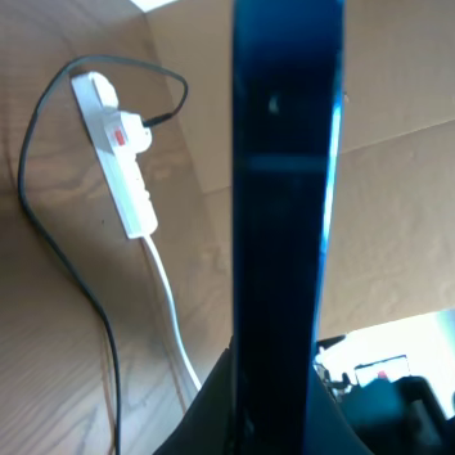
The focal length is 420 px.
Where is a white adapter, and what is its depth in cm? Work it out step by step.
Position in the image: (117, 131)
Opposite edges: (97, 72), (155, 228)
Span in pixels = √((155 − 97)² + (228 − 72)²) = 166 px
Actual span ≈ 20.5 cm
Distance from the camera = focal length × actual span / span in pixels = 420 × 20.5 / 166 = 51.9 cm
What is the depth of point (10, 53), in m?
0.396
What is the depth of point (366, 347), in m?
2.988
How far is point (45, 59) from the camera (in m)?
0.454
